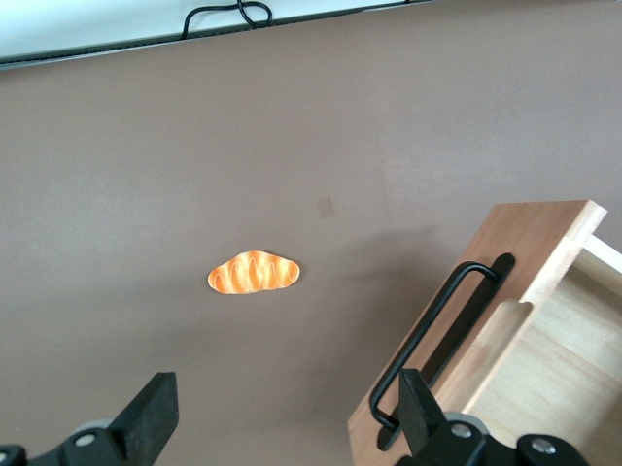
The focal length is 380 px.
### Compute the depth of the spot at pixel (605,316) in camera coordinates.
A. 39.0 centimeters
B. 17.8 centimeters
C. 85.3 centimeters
A

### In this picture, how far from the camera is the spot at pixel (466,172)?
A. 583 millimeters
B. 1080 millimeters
A

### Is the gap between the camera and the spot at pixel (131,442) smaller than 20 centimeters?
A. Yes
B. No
A

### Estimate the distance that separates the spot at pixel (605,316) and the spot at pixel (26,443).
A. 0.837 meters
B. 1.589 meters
A

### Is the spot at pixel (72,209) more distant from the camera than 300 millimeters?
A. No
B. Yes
B

